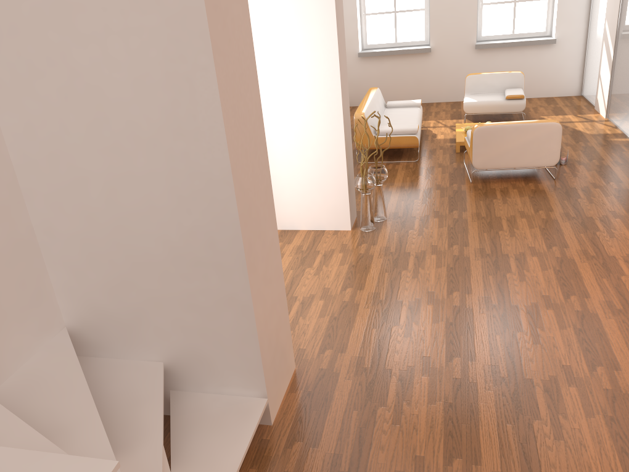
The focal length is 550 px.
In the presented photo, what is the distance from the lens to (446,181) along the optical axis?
6.29 metres

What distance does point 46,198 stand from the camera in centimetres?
267

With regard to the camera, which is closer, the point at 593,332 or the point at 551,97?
the point at 593,332

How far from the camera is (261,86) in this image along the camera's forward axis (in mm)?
4865

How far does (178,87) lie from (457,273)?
2.79 meters

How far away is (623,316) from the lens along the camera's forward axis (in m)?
3.58

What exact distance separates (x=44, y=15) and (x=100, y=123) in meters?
0.48

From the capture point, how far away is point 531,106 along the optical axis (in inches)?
367

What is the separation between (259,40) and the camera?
470 cm

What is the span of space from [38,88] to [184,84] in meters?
0.71

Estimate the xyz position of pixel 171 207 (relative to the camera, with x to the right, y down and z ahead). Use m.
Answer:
(-0.66, -0.13, 2.53)

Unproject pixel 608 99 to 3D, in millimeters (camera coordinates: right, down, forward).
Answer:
(4320, -2004, 8039)

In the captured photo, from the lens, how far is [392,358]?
11.2ft

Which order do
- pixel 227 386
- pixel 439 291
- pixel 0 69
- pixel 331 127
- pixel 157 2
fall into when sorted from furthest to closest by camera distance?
1. pixel 331 127
2. pixel 439 291
3. pixel 227 386
4. pixel 0 69
5. pixel 157 2

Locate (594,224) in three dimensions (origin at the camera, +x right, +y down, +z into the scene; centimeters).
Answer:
(250, -10, 488)

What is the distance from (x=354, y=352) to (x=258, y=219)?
1250 millimetres

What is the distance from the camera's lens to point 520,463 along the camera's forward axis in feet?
8.51

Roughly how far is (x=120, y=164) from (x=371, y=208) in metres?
3.00

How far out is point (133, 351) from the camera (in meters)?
2.98

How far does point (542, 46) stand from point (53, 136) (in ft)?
30.2

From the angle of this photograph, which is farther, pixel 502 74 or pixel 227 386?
pixel 502 74

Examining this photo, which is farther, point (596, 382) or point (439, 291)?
point (439, 291)

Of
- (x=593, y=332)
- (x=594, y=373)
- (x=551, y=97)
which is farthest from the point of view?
(x=551, y=97)
